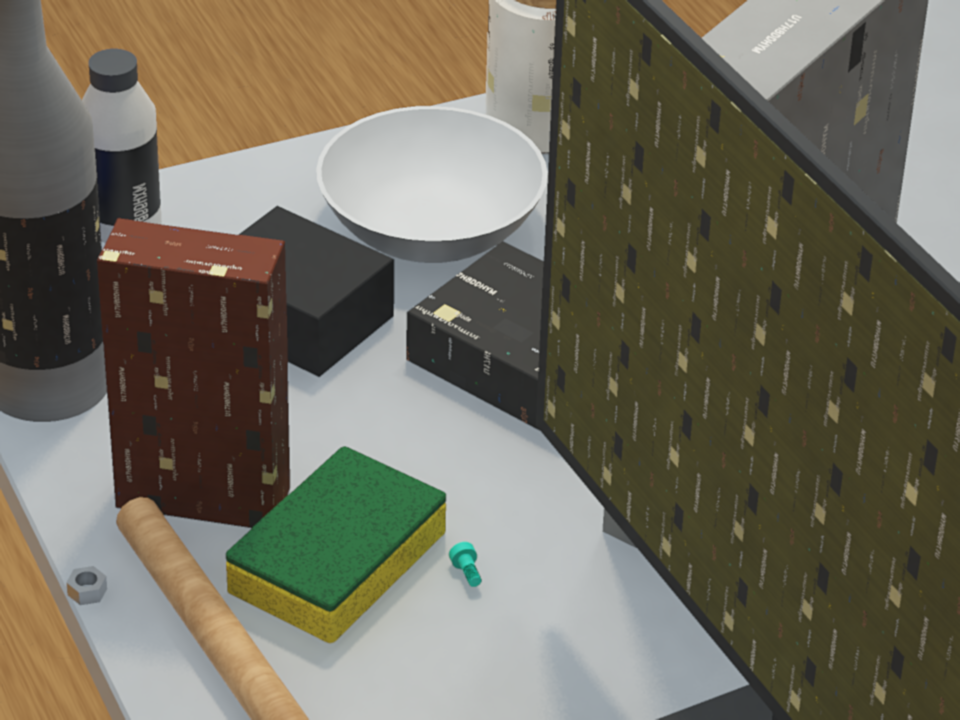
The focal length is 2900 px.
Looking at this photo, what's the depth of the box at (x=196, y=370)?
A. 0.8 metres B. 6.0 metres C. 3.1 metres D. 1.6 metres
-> D. 1.6 metres
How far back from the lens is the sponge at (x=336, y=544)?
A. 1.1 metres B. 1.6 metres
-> B. 1.6 metres
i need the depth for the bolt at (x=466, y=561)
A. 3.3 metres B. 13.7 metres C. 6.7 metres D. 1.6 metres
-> D. 1.6 metres
